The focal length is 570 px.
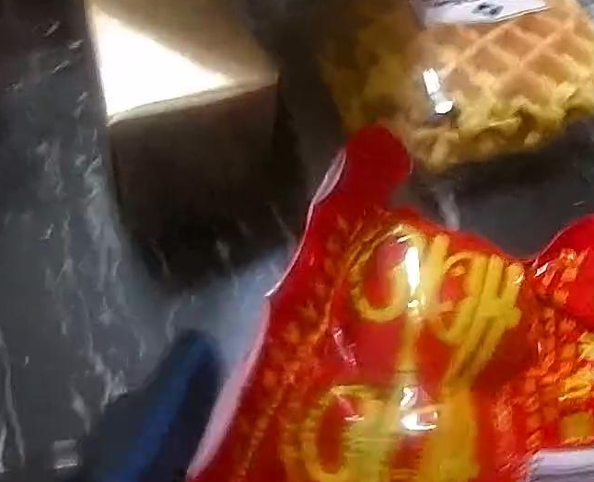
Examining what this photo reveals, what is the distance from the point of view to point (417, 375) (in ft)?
0.317

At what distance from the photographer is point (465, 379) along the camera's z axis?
0.314 ft

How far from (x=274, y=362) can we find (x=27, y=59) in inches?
6.00

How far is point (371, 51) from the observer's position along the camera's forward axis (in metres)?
0.143

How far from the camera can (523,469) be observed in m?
0.086

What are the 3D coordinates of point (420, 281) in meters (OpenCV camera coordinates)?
(0.022, 0.007, 0.101)

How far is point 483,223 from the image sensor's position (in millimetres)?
145

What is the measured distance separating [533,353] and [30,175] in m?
0.144

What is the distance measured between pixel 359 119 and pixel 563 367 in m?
0.083

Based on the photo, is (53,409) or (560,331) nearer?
(560,331)

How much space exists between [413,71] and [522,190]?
4.6 centimetres

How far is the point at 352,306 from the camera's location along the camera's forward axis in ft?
0.346

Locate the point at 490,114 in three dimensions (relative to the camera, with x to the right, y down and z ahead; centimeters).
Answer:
(4.8, -3.2, 13.3)

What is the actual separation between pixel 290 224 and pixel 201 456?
0.067 m

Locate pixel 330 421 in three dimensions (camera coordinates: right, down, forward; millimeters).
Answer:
(5, 32, 96)

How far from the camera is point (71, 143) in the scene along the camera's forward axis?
163 mm

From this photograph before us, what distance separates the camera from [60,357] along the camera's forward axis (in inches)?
5.14

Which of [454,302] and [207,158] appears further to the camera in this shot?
[207,158]

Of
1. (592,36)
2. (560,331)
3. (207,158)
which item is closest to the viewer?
(560,331)

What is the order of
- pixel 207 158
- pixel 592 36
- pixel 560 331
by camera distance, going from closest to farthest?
pixel 560 331, pixel 207 158, pixel 592 36

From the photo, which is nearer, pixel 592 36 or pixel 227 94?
pixel 227 94

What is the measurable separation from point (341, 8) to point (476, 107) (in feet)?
0.168

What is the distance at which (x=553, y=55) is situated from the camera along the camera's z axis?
138mm
